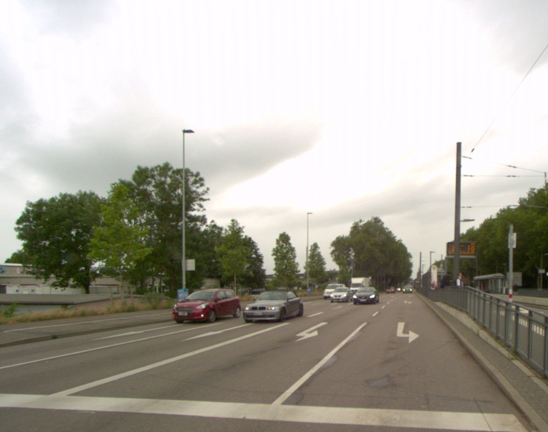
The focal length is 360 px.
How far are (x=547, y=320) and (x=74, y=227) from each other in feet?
159

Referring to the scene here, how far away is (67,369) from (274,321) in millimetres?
7821

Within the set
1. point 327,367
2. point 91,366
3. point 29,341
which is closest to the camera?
point 327,367

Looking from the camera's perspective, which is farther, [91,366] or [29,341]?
[29,341]

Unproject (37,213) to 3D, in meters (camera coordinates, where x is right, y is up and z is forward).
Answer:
(-25.40, -0.49, 47.73)

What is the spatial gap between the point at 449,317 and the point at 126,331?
13394 millimetres

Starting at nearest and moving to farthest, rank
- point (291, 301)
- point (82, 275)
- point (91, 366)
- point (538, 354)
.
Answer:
1. point (538, 354)
2. point (91, 366)
3. point (291, 301)
4. point (82, 275)

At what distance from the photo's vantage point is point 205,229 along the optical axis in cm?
5293

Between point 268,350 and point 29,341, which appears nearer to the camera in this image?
point 268,350

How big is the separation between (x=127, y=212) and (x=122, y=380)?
18.3 m

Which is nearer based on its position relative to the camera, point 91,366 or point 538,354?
point 538,354

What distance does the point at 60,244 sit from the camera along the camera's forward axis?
151 feet

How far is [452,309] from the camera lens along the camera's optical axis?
14.4 m

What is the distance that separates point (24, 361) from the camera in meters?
9.42

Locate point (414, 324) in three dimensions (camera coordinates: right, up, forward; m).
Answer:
(5.72, -4.31, 13.16)

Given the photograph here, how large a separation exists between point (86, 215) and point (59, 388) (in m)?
41.8

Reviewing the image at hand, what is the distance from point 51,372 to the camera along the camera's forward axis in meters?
7.97

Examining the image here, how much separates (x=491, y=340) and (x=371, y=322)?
25.5ft

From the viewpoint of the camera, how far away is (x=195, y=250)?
49.7m

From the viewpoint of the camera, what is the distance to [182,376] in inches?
268

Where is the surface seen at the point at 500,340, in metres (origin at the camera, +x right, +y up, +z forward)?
(4.77, -2.53, 6.37)

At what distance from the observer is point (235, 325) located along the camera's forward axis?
1549 centimetres

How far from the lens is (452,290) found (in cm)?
1440
